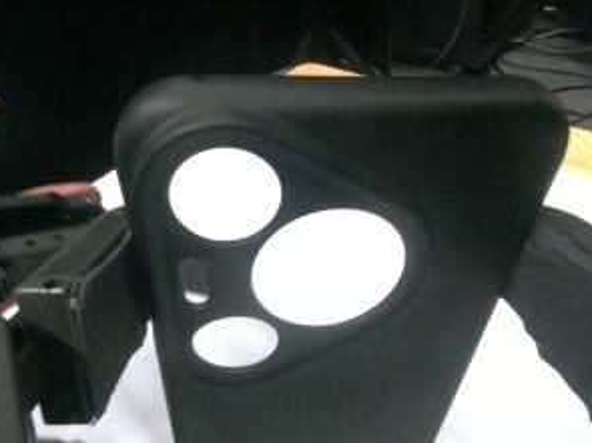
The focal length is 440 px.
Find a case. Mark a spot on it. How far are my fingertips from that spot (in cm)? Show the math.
Where the fingertips would meet: pixel (320, 226), depth ≈ 11.2 cm
Case: pixel (344, 263), depth ≈ 7.9 cm
Ahead = object depth - fingertip depth = 7.9 - 11.2 = -3.3 cm
Right of the fingertips ≈ 0.2 cm
Down from the fingertips ≈ 0.5 cm
Distance = √(ahead² + right² + down²) = √((-3.3)² + 0.2² + 0.5²) = 3.3 cm
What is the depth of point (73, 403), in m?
0.071
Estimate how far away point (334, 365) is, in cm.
9.2
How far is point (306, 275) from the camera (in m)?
0.080
